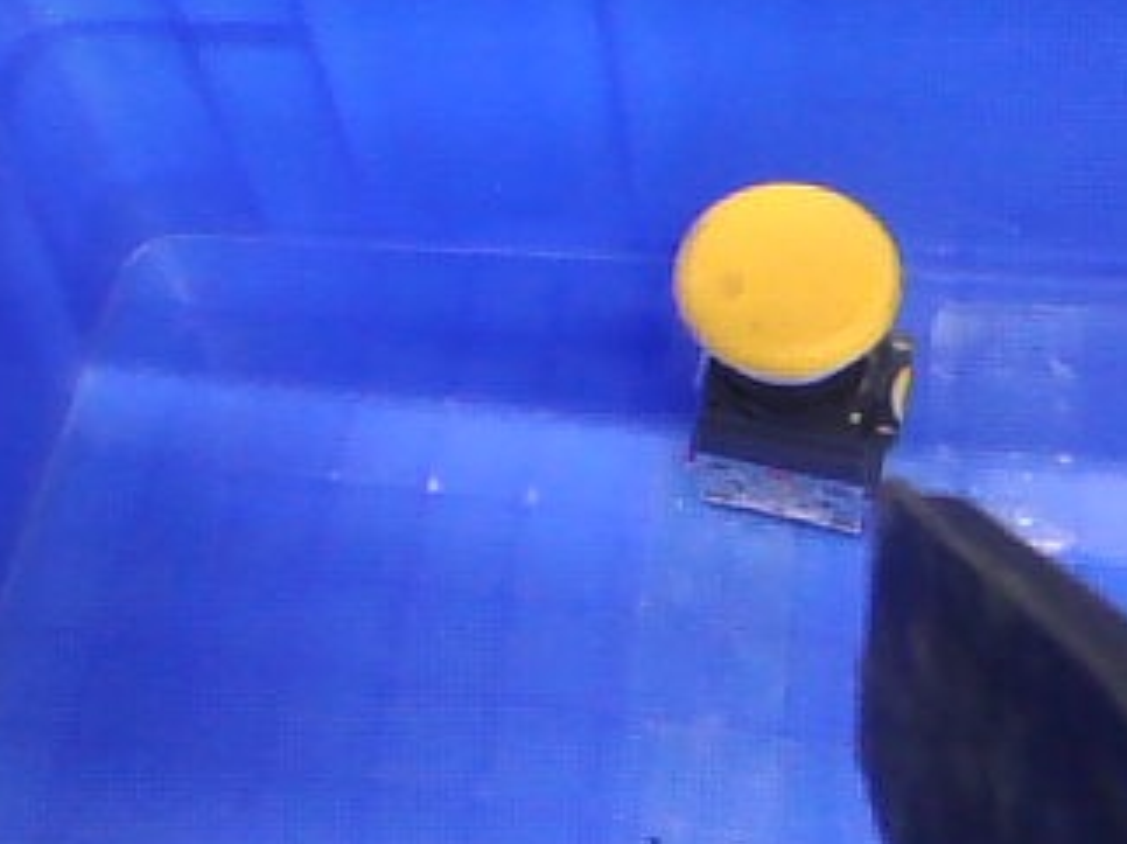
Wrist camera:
Q1. For this photo, is the blue box seen at (155, 124) or the yellow button closer to the camera?
A1. The yellow button

Q2. What's the yellow button's width? A rough figure will do.
A2. 4 centimeters

